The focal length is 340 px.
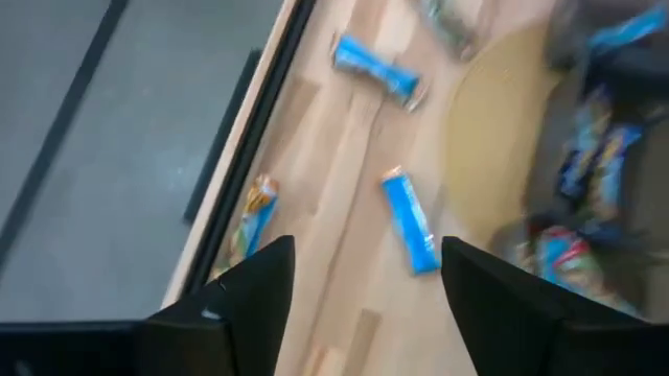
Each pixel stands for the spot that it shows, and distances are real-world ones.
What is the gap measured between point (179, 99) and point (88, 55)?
47.5 centimetres

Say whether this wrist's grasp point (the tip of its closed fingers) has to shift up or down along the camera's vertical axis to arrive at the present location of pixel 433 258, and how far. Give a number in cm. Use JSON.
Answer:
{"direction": "down", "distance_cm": 5.5}

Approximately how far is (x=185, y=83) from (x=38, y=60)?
68.2 cm

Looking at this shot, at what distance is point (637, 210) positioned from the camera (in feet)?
1.267

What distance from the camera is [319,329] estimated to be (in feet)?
1.269

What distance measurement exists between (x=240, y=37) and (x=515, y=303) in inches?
60.87

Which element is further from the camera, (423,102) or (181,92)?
(181,92)

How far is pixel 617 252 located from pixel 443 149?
0.728ft

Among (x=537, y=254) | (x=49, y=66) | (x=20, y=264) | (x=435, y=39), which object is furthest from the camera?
(x=49, y=66)

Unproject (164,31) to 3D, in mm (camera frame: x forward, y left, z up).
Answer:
(1424, 734, 677)

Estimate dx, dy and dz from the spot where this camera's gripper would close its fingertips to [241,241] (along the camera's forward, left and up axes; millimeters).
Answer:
(275, 119, -38)

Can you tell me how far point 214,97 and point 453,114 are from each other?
1.166 meters

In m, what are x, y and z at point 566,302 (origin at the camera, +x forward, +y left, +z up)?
(0.064, -0.043, -0.021)

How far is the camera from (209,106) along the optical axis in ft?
4.440

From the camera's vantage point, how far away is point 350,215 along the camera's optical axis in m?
0.408

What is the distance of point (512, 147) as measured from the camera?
1.353 feet

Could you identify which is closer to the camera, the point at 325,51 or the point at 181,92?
the point at 325,51

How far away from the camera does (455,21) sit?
42.0 cm

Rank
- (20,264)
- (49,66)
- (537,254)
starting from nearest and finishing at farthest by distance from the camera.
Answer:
(537,254) < (20,264) < (49,66)

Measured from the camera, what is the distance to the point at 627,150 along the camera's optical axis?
0.400 metres

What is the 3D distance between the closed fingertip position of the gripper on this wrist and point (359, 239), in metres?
0.296

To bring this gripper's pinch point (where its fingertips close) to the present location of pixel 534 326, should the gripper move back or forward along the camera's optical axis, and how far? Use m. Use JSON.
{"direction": "back", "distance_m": 0.047}

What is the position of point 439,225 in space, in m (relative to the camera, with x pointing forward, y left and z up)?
(0.401, -0.121, -0.040)

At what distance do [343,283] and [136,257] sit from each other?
3.822 ft

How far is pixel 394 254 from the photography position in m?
0.398

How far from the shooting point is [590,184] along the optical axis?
0.377 metres
